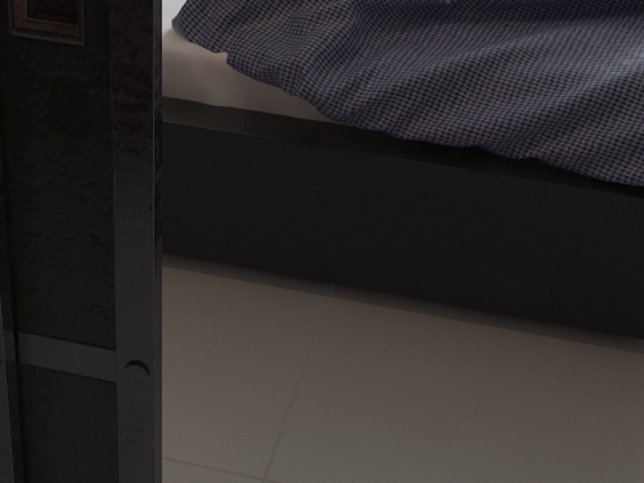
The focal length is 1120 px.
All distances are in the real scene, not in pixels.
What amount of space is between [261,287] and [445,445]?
0.52 m

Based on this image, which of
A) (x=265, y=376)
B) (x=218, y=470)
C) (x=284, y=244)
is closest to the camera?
(x=218, y=470)

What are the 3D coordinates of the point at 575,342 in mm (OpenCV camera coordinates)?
(482, 188, 2188)

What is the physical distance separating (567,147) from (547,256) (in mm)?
216

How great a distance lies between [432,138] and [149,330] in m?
1.16

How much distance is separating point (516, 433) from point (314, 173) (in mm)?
579

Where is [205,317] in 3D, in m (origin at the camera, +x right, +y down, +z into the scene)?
(-0.22, 0.14, 2.18)

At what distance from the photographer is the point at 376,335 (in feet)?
7.12

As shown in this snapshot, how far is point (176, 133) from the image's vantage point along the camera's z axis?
213cm

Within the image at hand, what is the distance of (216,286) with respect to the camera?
2264 mm

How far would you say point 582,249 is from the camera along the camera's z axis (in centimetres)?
207

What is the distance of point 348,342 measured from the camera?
2150mm

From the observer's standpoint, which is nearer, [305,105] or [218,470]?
[218,470]

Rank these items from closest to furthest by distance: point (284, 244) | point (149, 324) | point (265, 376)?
point (149, 324), point (265, 376), point (284, 244)

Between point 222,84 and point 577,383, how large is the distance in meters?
0.87

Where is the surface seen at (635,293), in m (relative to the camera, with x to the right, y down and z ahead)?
(0.58, 0.09, 2.10)

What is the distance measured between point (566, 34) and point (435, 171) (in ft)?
1.26

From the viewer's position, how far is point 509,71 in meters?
2.06

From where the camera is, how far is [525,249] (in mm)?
2099

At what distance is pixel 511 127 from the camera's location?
2.00 m

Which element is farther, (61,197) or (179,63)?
(179,63)

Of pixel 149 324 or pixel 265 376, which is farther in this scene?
pixel 265 376

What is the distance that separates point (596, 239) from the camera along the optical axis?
80.8 inches
